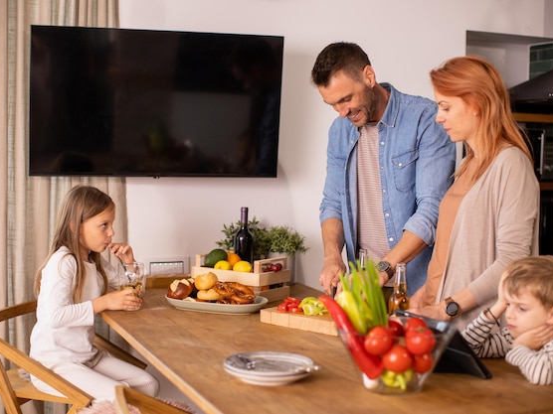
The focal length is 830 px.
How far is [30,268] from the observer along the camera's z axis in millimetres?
3657

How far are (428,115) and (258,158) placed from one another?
106cm

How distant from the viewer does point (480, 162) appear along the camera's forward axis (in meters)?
2.38

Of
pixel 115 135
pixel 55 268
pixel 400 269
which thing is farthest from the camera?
pixel 115 135

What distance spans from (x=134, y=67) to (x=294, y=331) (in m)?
1.64

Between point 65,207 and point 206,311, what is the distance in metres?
0.67

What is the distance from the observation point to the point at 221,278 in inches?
129

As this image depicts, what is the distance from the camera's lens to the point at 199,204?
3959 millimetres

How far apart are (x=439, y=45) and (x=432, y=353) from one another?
292 centimetres

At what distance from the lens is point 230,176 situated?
3.90 metres

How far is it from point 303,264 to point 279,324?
1.50 m

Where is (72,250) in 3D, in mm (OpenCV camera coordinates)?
(-762, 163, 3080)

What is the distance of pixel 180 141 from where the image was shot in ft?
12.5

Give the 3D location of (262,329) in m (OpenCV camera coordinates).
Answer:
(-0.05, 0.39, 2.67)

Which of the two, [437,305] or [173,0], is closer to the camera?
[437,305]

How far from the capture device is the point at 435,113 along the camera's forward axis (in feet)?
10.3

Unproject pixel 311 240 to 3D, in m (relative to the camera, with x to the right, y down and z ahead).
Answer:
(0.18, 0.17, 4.20)

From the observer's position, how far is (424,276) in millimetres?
3196

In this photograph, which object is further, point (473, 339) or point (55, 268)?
point (55, 268)

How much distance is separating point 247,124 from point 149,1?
0.72 meters

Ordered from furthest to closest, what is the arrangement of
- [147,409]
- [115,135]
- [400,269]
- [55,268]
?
[115,135] → [55,268] → [400,269] → [147,409]

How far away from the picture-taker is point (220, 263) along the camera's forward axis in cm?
332

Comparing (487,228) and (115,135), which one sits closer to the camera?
(487,228)
